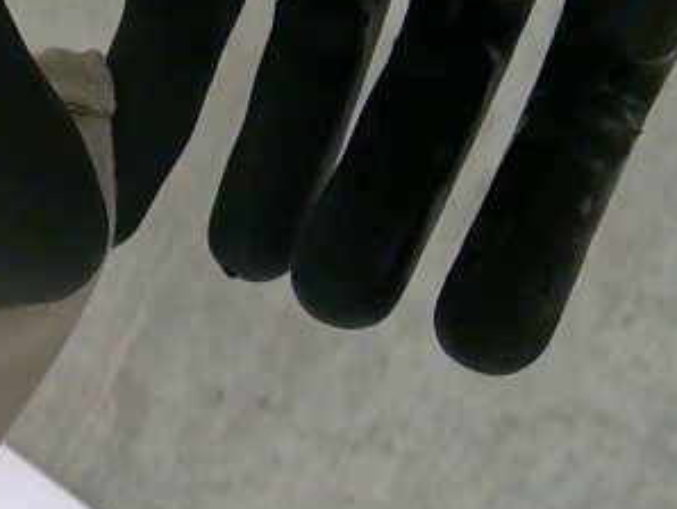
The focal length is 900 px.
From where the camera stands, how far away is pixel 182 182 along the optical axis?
0.758 meters

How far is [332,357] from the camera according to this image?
0.720 metres

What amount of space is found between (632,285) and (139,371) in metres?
0.397

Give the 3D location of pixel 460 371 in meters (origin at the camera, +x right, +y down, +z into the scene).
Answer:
(0.091, 0.090, 0.696)

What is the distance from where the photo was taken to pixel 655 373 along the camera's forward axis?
66.5 centimetres

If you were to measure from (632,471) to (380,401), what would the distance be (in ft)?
0.619

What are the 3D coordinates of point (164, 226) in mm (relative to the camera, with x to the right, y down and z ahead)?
(-149, -24, 761)

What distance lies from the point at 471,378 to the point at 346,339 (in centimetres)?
10.1

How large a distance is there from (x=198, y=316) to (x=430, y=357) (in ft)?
0.641

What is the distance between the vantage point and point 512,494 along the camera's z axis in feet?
2.235

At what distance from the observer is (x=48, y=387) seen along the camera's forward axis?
78.0 centimetres

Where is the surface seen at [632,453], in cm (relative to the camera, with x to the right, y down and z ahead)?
(21.0, 14.4, 66.5)

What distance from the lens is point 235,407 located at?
0.736 metres

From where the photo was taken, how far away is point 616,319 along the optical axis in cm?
67.3

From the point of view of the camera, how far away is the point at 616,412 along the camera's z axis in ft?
2.195

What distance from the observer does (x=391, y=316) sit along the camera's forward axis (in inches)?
27.95
